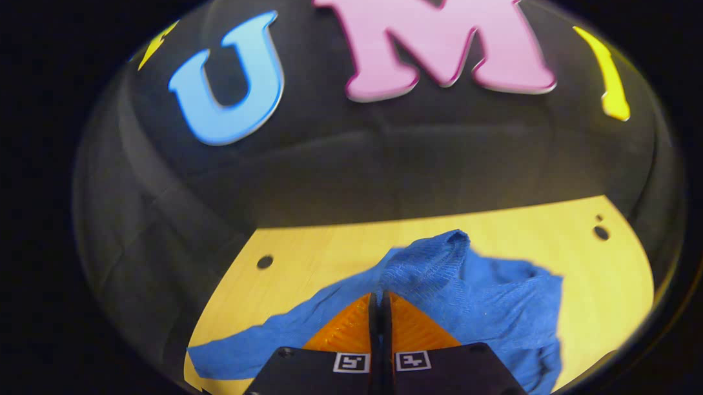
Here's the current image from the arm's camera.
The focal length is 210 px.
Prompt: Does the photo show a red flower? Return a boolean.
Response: false

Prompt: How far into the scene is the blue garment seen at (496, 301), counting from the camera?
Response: The camera is 21.9 cm from the blue garment seen at (496, 301).

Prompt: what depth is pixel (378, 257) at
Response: Depth: 41.5 cm.

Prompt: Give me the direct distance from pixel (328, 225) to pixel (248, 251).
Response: Roughly 27.2 cm.

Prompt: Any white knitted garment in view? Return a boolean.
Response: false

